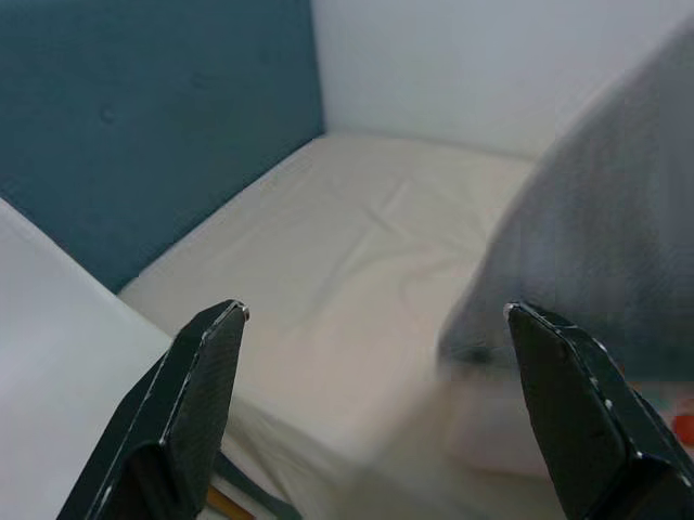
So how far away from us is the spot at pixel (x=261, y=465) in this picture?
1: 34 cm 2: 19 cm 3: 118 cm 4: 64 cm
4: 64 cm
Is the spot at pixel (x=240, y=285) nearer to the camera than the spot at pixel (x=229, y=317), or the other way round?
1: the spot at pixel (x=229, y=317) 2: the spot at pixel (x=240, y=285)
1: the spot at pixel (x=229, y=317)
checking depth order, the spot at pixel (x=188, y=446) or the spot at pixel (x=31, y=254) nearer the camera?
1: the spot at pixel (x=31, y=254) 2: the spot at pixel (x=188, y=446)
2: the spot at pixel (x=188, y=446)
